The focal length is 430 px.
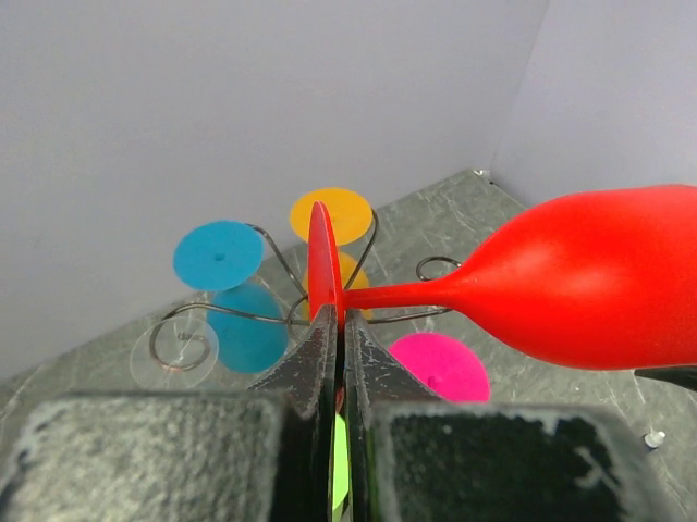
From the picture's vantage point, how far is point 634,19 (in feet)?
2.132

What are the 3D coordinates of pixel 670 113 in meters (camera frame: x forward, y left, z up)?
(0.662, -0.507, 0.236)

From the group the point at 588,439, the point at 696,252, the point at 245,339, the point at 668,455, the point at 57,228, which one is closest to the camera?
the point at 588,439

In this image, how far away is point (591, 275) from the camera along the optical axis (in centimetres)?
15.4

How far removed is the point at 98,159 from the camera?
50.4cm

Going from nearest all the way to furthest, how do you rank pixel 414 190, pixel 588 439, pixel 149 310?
1. pixel 588 439
2. pixel 149 310
3. pixel 414 190

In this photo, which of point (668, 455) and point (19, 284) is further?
point (668, 455)

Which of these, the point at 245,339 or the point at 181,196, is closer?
the point at 245,339

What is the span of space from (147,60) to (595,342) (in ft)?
1.661

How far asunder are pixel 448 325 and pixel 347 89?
0.412 m

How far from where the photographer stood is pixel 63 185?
49.9 centimetres

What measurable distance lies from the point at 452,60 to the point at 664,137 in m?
0.365

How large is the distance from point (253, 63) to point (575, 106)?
595 millimetres

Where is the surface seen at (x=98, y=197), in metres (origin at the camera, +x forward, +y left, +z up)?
(0.534, 0.314, 0.084)

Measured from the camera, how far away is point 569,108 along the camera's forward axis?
0.793 meters

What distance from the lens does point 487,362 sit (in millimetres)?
675

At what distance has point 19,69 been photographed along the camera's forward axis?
0.405 m

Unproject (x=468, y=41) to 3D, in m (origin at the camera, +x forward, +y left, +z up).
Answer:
(0.709, -0.203, 0.373)

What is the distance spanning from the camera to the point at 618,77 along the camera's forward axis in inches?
27.65

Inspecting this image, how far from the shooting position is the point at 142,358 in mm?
298

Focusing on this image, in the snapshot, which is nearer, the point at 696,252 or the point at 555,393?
the point at 696,252

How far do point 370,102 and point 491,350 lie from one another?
0.447 metres

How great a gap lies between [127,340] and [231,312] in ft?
1.260
